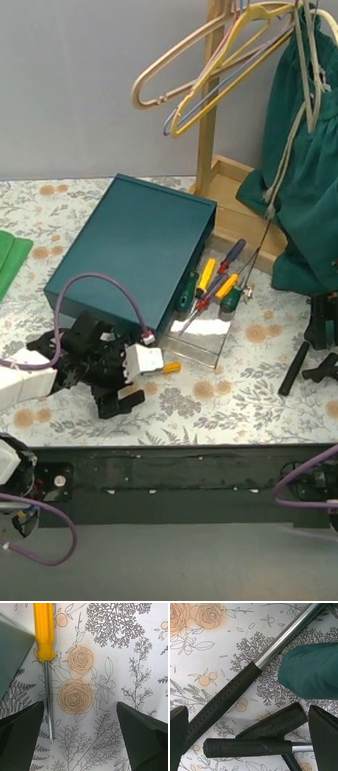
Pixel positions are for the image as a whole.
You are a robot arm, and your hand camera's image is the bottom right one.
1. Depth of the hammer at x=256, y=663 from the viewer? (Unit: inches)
I'd estimate 8.9 inches.
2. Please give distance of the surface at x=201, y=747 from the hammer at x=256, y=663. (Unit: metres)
Close to 0.113 metres.
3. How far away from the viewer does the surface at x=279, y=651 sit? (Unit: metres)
0.226 metres, roughly.
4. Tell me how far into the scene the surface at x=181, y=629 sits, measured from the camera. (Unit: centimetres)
24.3 centimetres.
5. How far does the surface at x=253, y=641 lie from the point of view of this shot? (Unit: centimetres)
About 23.5 centimetres from the camera.
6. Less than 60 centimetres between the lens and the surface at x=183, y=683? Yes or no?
yes
